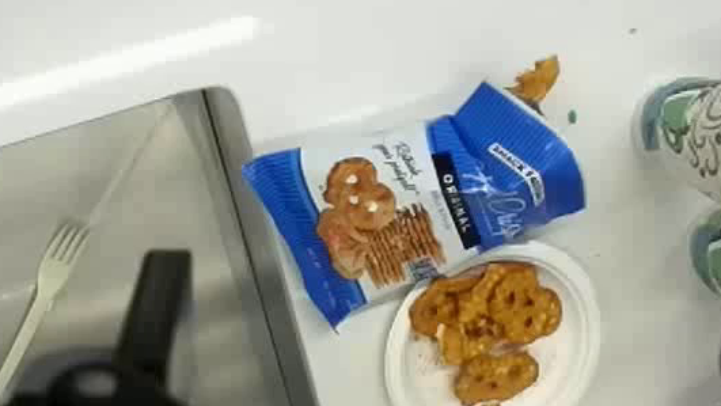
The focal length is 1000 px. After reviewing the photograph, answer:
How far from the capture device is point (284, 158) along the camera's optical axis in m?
0.56

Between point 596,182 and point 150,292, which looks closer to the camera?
point 150,292

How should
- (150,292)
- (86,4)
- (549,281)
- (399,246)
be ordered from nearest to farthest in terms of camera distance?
(150,292) < (86,4) < (399,246) < (549,281)

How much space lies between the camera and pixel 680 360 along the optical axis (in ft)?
2.38

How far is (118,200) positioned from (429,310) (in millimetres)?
262

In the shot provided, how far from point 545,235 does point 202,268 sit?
0.911 ft

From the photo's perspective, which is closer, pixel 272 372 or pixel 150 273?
pixel 150 273

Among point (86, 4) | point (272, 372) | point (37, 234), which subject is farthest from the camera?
point (272, 372)

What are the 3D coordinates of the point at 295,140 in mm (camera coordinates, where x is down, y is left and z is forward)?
(-37, 40, 591)

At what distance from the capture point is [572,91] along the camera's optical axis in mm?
644

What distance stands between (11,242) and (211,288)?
6.35 inches

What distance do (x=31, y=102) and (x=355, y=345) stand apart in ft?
0.83

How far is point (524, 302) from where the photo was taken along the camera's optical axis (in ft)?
2.15

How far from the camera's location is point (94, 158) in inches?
28.83

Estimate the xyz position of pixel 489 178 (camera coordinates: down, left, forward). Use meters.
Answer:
(-0.013, -0.070, 0.560)

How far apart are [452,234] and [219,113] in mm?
176

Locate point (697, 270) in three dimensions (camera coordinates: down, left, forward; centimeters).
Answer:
(4.6, -22.8, 70.4)

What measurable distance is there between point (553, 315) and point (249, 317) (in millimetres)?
262

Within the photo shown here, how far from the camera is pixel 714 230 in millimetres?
681

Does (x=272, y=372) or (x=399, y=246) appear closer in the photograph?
(x=399, y=246)

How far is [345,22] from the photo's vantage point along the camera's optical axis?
22.97 inches

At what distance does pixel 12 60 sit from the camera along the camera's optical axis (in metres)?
0.52

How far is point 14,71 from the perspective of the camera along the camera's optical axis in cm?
52.6
